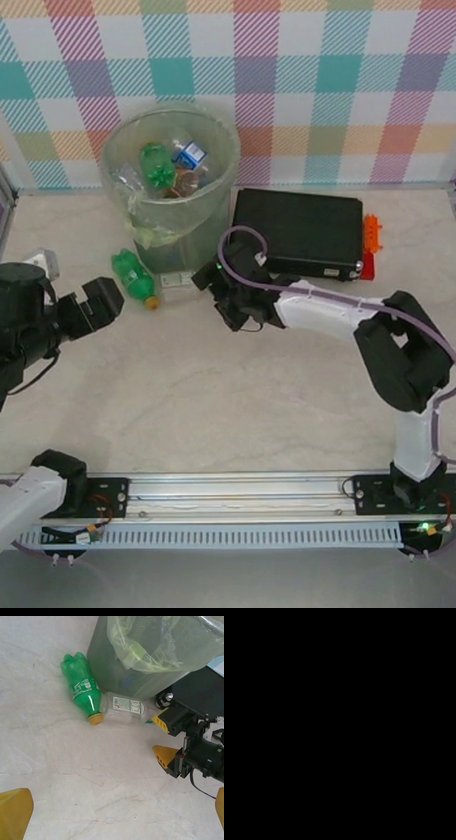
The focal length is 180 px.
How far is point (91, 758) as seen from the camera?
401 millimetres

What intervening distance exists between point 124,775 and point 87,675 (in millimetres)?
236

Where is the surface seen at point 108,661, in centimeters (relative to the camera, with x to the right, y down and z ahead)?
(-0.8, -13.3, 36.9)

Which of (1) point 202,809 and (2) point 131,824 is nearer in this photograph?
(2) point 131,824

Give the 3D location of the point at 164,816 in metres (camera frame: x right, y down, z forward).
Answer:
(0.124, 0.210, 0.425)

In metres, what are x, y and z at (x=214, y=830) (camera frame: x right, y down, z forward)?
(0.276, 0.275, 0.471)

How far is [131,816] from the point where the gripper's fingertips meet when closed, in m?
0.344

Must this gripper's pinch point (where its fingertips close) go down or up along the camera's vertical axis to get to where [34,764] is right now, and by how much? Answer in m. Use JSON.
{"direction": "down", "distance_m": 0.034}

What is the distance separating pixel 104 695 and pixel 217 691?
379 mm

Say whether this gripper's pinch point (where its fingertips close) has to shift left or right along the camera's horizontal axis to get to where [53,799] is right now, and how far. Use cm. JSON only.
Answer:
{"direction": "left", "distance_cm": 11.5}

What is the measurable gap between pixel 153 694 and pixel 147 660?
0.151 m

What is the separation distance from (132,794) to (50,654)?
37.7 centimetres

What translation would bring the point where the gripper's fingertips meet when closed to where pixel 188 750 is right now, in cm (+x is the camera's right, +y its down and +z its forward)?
(12.9, 0.4, 22.4)

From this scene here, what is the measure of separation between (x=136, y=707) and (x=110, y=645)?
142mm

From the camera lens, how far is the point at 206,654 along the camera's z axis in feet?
0.844

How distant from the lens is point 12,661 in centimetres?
39.7

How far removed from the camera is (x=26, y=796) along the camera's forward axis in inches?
3.58

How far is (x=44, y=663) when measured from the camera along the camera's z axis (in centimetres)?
42.4

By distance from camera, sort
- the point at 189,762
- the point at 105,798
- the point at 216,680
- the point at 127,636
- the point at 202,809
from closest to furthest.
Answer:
1. the point at 127,636
2. the point at 189,762
3. the point at 105,798
4. the point at 202,809
5. the point at 216,680

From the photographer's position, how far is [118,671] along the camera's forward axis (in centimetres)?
36.8

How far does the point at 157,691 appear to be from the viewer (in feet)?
1.387

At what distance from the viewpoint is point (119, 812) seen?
38.8 cm

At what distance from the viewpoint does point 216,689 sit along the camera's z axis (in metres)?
0.557

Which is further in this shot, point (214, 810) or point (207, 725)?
point (214, 810)

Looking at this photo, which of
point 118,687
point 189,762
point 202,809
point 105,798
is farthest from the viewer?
point 202,809

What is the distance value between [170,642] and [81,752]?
0.268 metres

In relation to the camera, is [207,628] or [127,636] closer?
[207,628]
